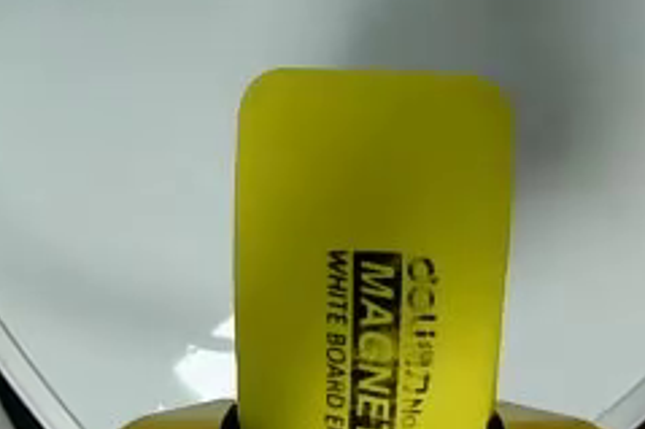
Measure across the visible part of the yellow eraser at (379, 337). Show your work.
Physical size ≈ 4.4 cm
Edge pixels: (236, 337), (497, 337)
Size in the image = 497 − 236 = 261 px
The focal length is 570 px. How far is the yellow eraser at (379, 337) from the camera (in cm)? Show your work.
Depth = focal length × physical size / size in the image = 570 × 4.4 / 261 = 9.6 cm
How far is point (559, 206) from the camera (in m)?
0.198
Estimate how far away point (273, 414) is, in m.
0.089
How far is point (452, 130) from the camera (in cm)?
9.4
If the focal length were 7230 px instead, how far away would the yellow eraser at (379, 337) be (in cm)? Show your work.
Depth = focal length × physical size / size in the image = 7230 × 4.4 / 261 = 121.9 cm
